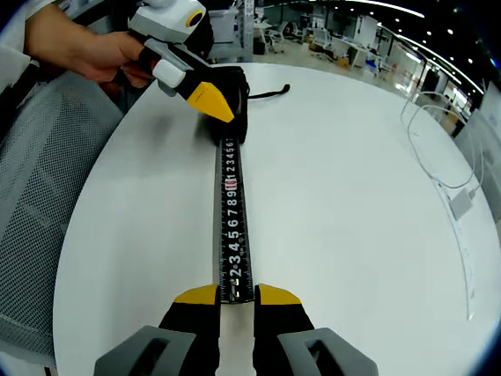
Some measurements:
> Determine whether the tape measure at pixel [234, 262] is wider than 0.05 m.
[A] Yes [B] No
[B]
